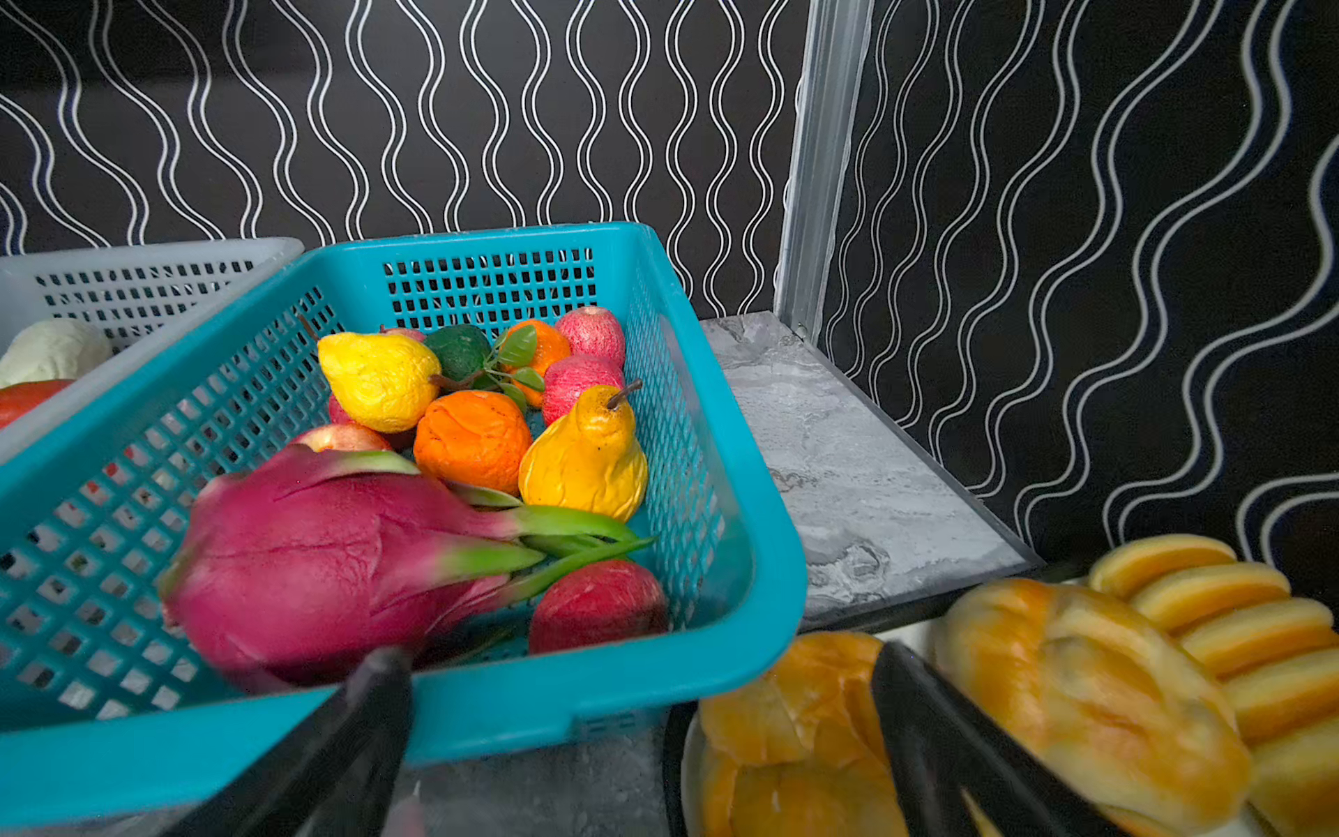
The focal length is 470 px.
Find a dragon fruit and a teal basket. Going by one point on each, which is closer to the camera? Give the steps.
Dragon fruit: at (337, 556), depth ≈ 16.7 cm
Teal basket: at (100, 489), depth ≈ 19.0 cm
Depths: 16.7 < 19.0
Answer: dragon fruit
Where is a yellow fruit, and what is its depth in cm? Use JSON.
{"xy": [379, 370], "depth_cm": 25.8}
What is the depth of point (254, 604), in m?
0.16
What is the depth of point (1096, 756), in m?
0.14
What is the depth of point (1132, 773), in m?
0.14
